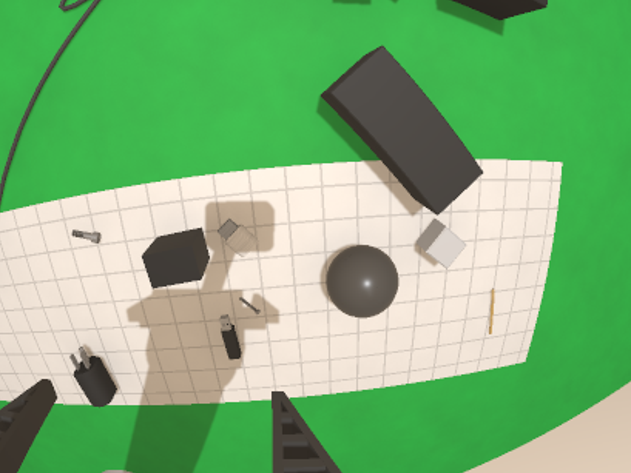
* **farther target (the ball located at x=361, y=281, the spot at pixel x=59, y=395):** the spot at pixel x=59, y=395
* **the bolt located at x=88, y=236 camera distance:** 11.0 inches
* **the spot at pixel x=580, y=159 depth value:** 12.3 inches
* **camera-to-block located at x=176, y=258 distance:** 10.1 inches
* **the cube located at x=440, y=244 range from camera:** 11.6 inches
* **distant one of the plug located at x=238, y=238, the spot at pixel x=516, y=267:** the spot at pixel x=516, y=267
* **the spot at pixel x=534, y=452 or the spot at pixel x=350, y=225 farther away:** the spot at pixel x=534, y=452
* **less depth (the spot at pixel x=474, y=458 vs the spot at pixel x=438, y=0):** the spot at pixel x=438, y=0
